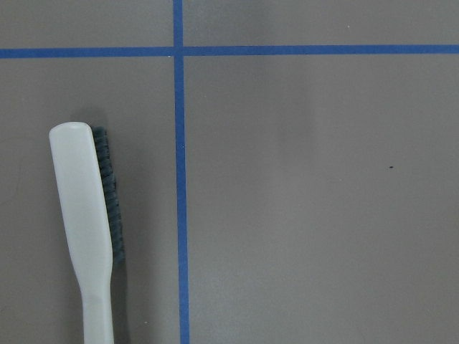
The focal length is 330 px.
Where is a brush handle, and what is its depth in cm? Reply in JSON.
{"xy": [77, 171], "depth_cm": 30.2}
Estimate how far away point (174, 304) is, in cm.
35.4
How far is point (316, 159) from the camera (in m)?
0.362
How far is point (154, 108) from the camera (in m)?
0.355
